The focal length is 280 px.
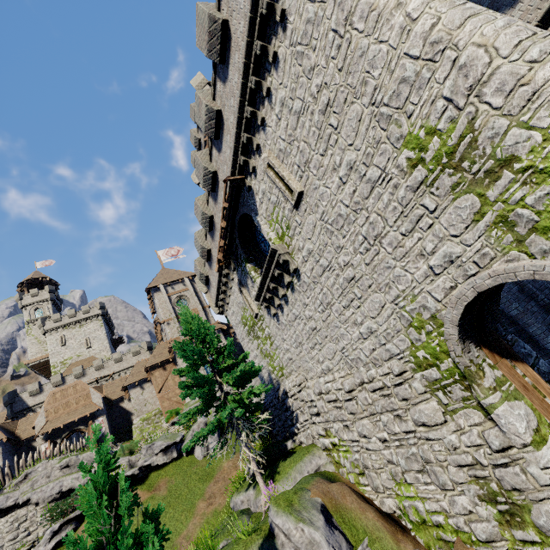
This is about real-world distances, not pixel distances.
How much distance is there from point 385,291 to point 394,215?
2171 mm

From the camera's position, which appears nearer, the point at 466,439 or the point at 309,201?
the point at 466,439

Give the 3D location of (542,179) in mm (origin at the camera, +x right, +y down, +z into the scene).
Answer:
(4327, -1549, 4445)

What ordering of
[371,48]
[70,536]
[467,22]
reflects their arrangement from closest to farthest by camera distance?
[70,536], [467,22], [371,48]

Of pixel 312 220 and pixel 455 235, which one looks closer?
pixel 455 235

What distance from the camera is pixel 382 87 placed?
245 inches

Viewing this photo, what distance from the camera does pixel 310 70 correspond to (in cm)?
782

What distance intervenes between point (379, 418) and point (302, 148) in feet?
30.0

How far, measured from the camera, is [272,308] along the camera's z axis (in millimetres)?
13906

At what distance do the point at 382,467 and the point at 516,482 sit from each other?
4.10 meters

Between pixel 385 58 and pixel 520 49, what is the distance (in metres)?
2.49

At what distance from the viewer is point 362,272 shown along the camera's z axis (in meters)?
8.33

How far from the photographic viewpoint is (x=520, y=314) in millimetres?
10648

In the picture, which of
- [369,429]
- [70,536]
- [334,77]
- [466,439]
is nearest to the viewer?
[70,536]

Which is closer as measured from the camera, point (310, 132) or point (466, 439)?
point (466, 439)

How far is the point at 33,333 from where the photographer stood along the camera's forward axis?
56.2 m

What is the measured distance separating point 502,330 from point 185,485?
2007cm

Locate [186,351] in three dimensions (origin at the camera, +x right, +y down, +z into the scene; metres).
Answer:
(-4.70, 4.02, 14.53)

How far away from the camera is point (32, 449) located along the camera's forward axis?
30984 millimetres

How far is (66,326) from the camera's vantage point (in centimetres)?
5594

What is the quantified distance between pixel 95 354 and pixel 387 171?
6339 centimetres

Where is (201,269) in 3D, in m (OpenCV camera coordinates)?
(-5.71, -0.43, 21.36)

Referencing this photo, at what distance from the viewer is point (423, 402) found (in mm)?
7566
